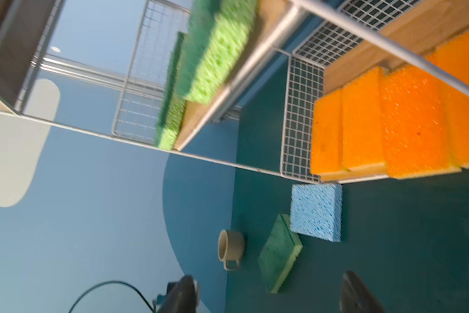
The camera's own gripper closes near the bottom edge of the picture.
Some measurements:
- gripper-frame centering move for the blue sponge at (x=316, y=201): Right by 8.6 centimetres / down by 19.6 centimetres
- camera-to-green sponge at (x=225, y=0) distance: 11.2 centimetres
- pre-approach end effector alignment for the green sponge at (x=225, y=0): Left by 1.5 centimetres / up by 8.3 centimetres
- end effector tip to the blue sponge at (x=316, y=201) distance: 36.0 centimetres
